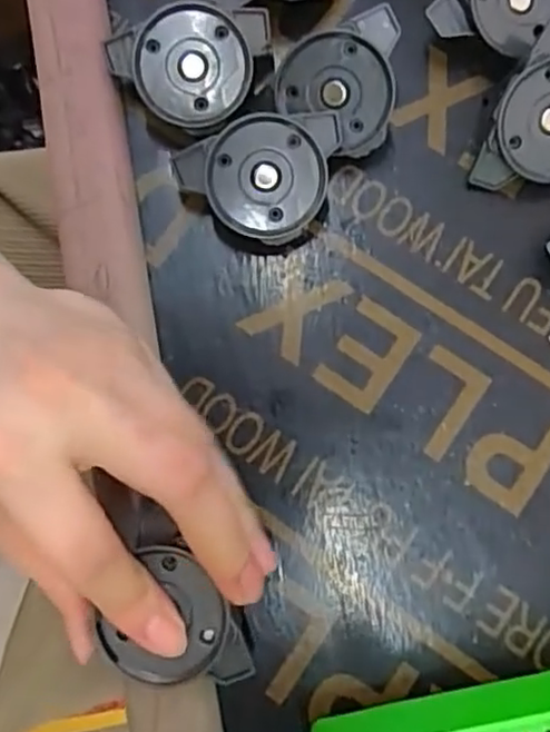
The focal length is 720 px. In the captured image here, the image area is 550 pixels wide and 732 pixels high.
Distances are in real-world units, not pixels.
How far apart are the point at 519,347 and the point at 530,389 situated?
0.051 feet

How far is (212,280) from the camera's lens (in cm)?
26.9

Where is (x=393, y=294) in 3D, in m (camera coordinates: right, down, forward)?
(0.044, -0.028, 0.264)

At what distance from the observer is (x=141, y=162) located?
0.895 ft

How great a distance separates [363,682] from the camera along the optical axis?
0.25 meters

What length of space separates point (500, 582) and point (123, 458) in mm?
140

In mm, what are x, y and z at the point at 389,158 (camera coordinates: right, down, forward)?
(44, -80, 269)

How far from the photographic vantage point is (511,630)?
0.830ft

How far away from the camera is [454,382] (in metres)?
0.26

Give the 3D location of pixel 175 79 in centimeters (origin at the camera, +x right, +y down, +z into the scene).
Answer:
(-3.7, -10.7, 25.8)

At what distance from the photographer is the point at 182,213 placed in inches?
10.82

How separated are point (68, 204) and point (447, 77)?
15.3 cm

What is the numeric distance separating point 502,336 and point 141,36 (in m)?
0.17

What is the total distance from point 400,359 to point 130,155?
0.13 metres

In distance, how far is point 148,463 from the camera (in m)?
0.20

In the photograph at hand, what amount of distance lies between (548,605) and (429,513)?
0.164ft

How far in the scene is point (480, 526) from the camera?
0.26m

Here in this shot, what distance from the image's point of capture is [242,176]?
0.824 feet
